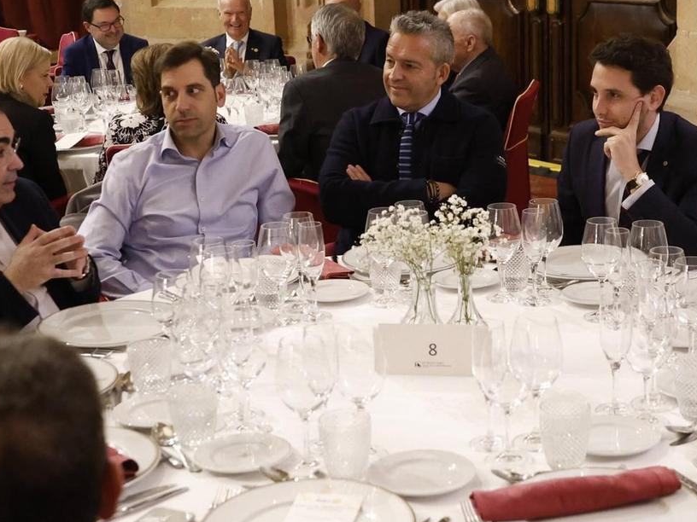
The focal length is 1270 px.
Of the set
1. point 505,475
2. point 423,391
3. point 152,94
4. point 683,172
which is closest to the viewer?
point 505,475

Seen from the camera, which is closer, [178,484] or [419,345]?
[178,484]

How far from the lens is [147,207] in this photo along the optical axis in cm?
415

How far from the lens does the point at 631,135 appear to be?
12.7ft

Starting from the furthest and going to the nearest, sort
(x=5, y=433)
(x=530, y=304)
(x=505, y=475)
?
(x=530, y=304), (x=505, y=475), (x=5, y=433)

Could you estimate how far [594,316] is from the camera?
9.96 ft

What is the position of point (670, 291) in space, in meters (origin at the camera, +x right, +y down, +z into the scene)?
(0.70, 0.07, 2.70)

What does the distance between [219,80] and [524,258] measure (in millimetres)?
2014

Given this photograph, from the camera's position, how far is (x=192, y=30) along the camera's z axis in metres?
10.1

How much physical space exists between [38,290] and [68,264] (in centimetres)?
14

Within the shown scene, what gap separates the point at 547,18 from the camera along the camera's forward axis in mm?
8513

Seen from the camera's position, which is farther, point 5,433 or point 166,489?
point 166,489

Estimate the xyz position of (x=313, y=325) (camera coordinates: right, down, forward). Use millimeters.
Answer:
(-76, 145, 2844)

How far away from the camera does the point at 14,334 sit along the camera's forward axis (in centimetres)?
149

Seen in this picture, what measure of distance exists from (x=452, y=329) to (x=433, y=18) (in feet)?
7.73

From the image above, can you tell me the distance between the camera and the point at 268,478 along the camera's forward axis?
2.22 meters

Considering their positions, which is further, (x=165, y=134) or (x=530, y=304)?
(x=165, y=134)

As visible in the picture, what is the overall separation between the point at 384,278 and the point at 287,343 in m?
0.87

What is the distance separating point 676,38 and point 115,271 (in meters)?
3.65

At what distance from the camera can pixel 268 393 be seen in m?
2.63

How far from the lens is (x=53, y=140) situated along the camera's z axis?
212 inches

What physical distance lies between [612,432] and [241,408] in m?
0.72

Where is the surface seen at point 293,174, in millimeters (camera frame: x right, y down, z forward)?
(-233, -369, 5495)
